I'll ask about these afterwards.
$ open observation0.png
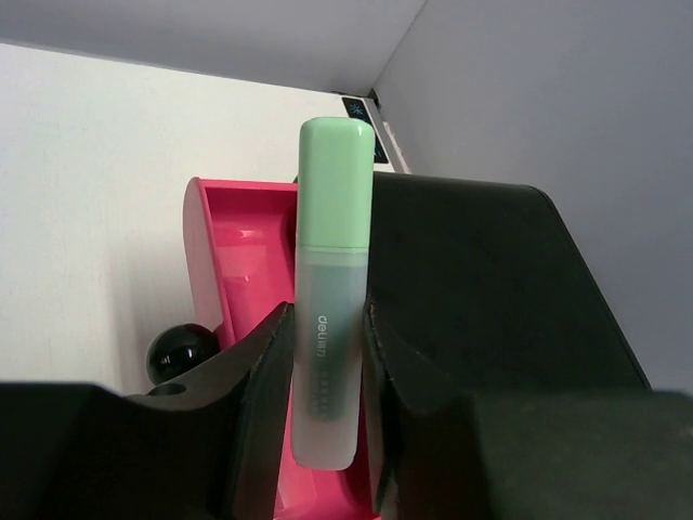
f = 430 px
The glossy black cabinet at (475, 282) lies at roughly 23 centimeters from the camera.
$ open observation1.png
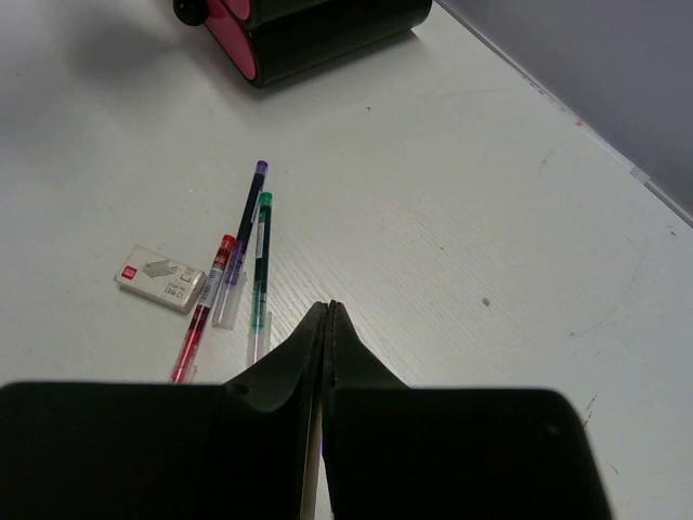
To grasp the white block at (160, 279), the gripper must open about 3 centimeters.
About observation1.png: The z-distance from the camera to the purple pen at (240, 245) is 32 centimeters.
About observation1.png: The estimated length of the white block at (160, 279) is 6 centimeters.
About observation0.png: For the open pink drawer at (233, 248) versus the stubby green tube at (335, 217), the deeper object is the open pink drawer.
